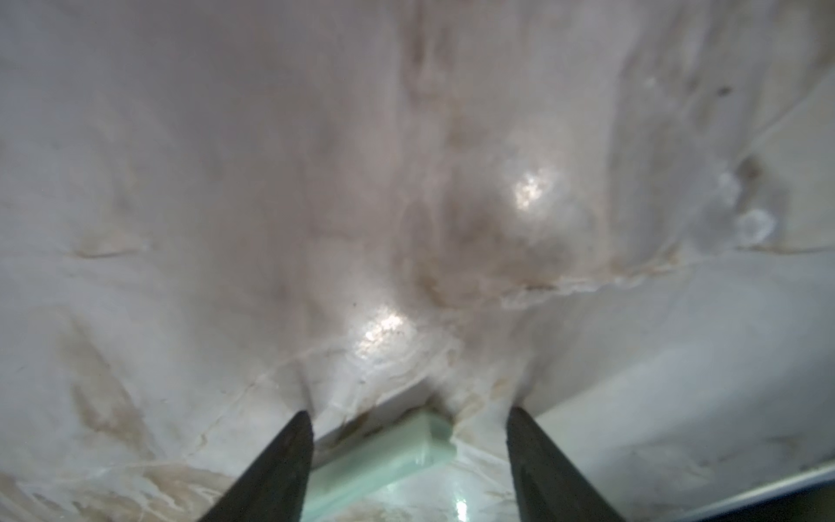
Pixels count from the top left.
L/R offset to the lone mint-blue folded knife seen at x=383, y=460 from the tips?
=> Left 1.0 centimetres
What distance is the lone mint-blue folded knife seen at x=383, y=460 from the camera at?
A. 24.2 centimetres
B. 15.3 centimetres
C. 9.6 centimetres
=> C
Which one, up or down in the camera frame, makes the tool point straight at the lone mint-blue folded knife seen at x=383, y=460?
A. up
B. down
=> B
